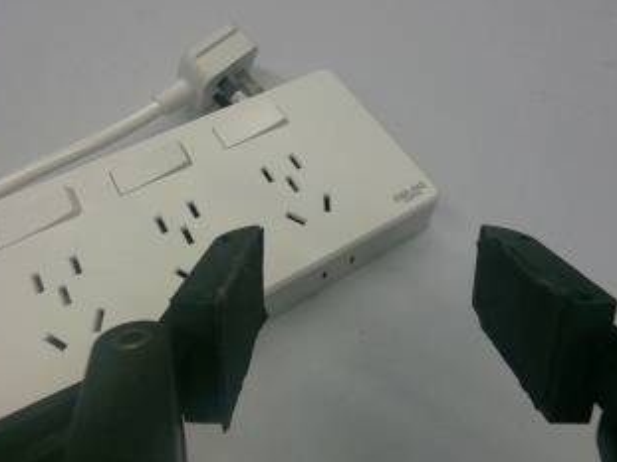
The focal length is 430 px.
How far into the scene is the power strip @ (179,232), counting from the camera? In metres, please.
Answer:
0.158 m.
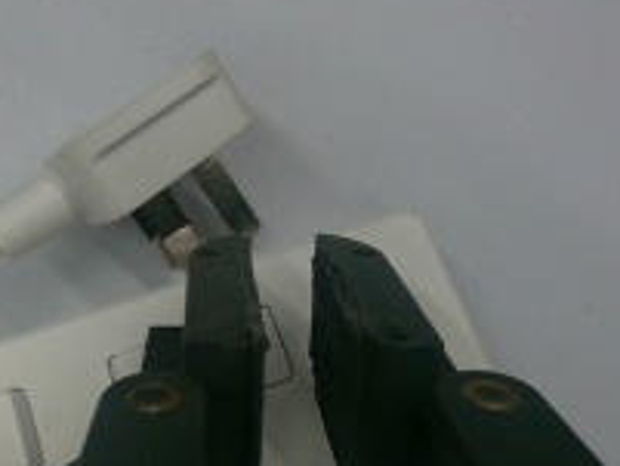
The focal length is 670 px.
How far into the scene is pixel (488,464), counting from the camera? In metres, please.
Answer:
0.062 m.
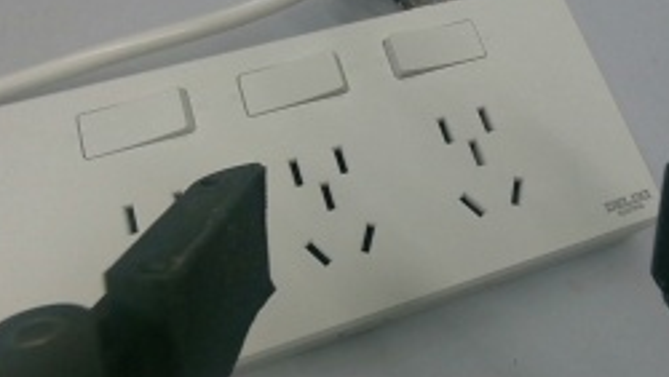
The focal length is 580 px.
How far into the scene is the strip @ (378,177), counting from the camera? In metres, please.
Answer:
0.161 m.
